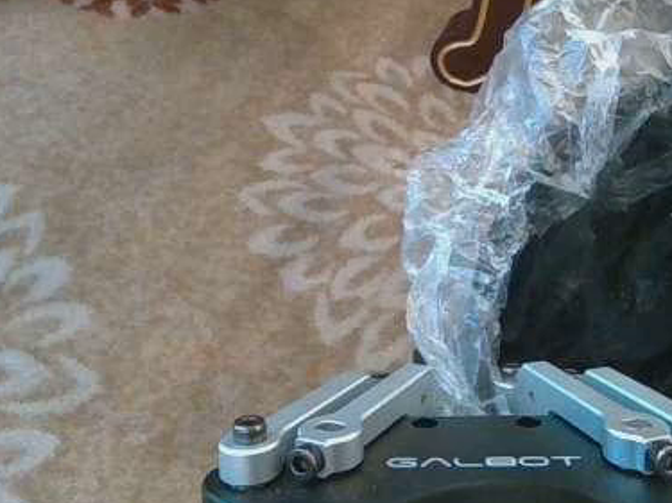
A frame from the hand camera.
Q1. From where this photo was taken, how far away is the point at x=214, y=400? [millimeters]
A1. 519 mm

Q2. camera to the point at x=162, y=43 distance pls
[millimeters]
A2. 759 mm

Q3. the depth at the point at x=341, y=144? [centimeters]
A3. 68.9 cm

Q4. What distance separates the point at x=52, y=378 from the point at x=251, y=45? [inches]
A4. 16.2 in

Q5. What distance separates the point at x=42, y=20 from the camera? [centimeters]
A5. 76.4 cm

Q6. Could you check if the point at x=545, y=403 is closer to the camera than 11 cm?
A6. nope

